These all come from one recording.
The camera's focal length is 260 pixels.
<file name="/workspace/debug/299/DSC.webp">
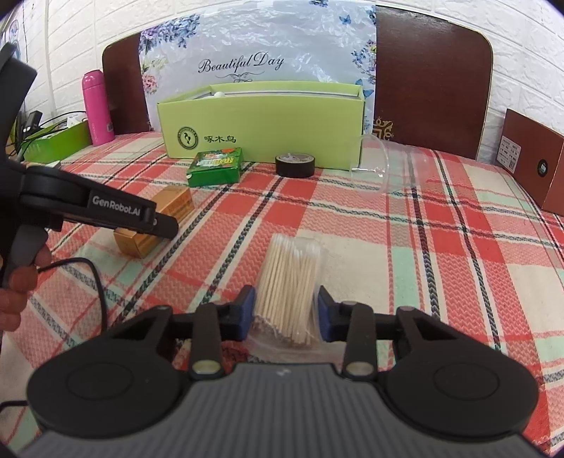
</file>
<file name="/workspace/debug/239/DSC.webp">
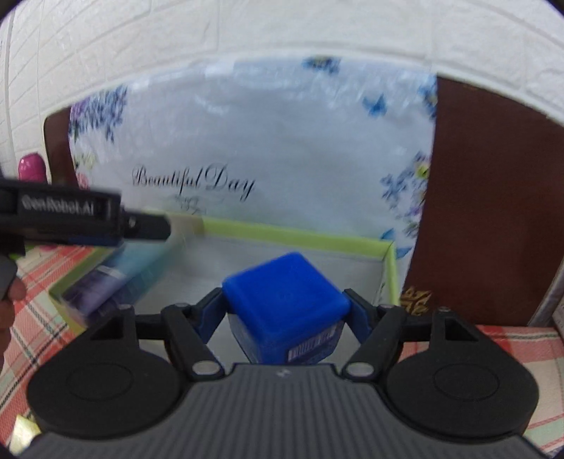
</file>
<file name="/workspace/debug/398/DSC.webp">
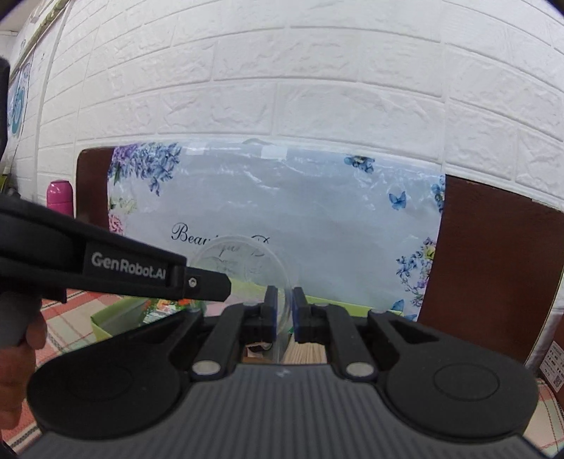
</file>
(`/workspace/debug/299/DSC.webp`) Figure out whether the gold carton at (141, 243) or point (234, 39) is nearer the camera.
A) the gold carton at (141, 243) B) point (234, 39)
A
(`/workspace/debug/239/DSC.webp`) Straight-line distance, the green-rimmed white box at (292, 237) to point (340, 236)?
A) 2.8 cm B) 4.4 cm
B
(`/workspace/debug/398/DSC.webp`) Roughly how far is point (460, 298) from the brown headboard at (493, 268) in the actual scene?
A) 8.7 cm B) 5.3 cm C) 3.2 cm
B
